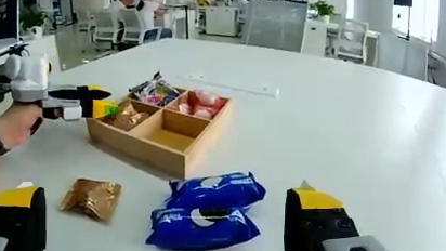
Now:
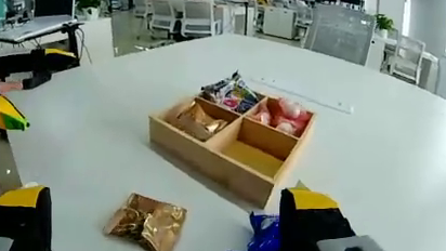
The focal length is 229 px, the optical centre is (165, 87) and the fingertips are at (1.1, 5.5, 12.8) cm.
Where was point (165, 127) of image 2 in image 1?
[98, 124]
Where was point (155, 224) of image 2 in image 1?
[95, 197]
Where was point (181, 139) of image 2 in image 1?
[111, 131]
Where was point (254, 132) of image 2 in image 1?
[174, 120]
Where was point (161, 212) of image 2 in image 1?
[100, 188]
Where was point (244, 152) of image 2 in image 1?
[166, 136]
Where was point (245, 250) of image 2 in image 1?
[164, 206]
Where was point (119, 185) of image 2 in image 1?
[67, 174]
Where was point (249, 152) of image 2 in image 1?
[171, 136]
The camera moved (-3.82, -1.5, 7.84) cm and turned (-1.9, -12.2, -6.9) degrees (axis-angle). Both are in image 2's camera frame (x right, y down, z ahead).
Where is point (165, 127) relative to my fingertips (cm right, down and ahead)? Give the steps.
In image 1: (98, 124)
Lens distortion: too large to triangulate
Depth by eye ≈ 32.0 cm
Right of the camera = (x − centre x) × depth / focal length = (165 − 165) × 32.0 / 229 = 0.0 cm
Down from the camera = (y − centre y) × depth / focal length = (127 − 87) × 32.0 / 229 = 5.6 cm
Offset = (right, down, depth) − fingertips = (0.0, 5.6, 32.0) − (1.1, 5.5, 12.8) = (-1.1, 0.1, 19.2) cm
Between the fingers? no
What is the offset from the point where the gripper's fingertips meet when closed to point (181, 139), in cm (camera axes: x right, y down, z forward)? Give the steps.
In image 1: (111, 131)
Lens distortion: too large to triangulate
Depth by eye ≈ 30.0 cm
Right of the camera = (x − centre x) × depth / focal length = (181 − 165) × 30.0 / 229 = 2.1 cm
Down from the camera = (y − centre y) × depth / focal length = (139 − 87) × 30.0 / 229 = 6.8 cm
Offset = (right, down, depth) − fingertips = (2.1, 6.8, 30.0) − (1.1, 5.5, 12.8) = (1.0, 1.3, 17.2) cm
Between the fingers? no
